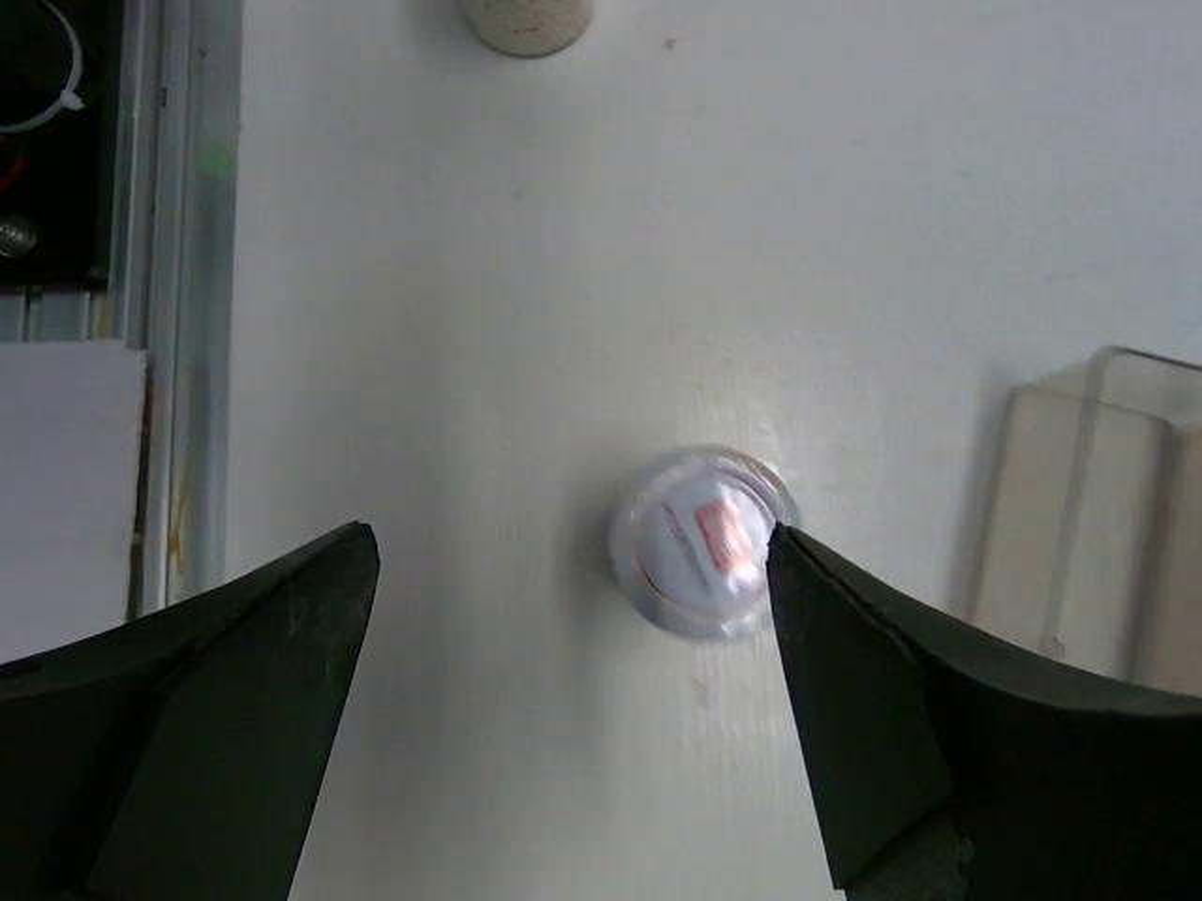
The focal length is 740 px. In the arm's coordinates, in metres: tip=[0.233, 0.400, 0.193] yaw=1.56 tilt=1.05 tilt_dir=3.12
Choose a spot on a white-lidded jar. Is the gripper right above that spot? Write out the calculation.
White-lidded jar: pixel (690, 530)
Where the gripper would land: (579, 565)
Gap right in the image ≈ 0.035 m
Gap up in the image ≈ 0.008 m
Image right, in the arm's axes = (cos(yaw), sin(yaw)) = (cos(1.56), sin(1.56)) = (0.011, 1.000)
Image up, in the arm's axes = (-sin(yaw), cos(yaw)) = (-1.000, 0.011)
Move = gap right × image right + gap up × image up = 0.035 × (0.011, 1.000) + 0.008 × (-1.000, 0.011) = (-0.008, 0.035) m
Goal = tip + move = (0.233, 0.400) + (-0.008, 0.035) = (0.225, 0.435) m
Distance to move = √((-0.008)² + 0.035²) = 0.036 m
Lined up (within 0.02 m)? 0.036 ≥ 0.02, so no
